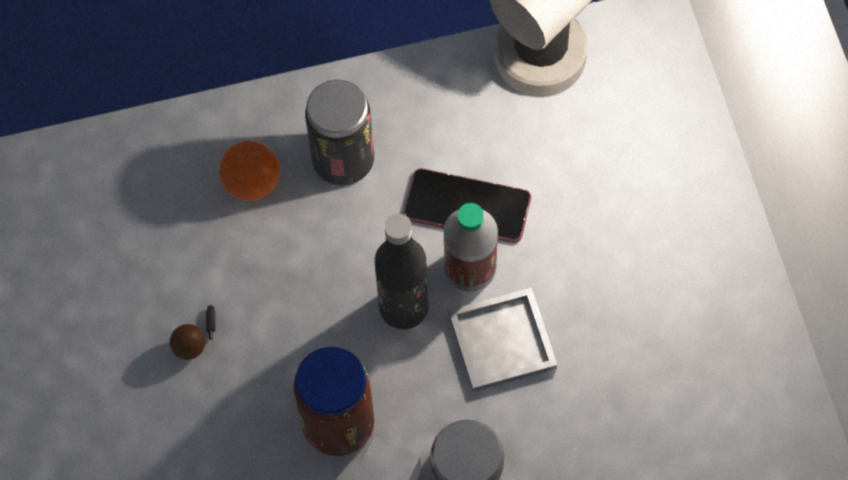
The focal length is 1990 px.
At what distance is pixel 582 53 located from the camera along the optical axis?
2510mm

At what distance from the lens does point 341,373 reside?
2217mm

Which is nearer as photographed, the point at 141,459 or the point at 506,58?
the point at 141,459

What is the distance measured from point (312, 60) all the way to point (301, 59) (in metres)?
0.018

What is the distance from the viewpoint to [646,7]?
2576 mm

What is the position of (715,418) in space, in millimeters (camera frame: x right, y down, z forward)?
(343, 210, 2343)

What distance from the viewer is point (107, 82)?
3.258 m

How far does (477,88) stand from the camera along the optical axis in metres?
2.532

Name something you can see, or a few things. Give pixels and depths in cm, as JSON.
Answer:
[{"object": "phone", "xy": [455, 191], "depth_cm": 246.3}, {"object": "bottle", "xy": [401, 275], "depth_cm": 226.1}]

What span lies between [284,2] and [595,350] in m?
1.157

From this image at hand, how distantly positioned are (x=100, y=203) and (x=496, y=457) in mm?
596

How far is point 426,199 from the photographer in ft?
8.068

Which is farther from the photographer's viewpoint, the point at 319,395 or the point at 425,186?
the point at 425,186

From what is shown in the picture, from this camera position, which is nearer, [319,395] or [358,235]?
[319,395]

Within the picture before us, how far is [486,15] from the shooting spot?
3.297m

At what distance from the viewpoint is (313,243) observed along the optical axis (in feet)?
8.026

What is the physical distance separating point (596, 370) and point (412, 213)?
30.0 centimetres

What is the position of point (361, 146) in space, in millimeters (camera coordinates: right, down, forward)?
(-75, -113, 2400)
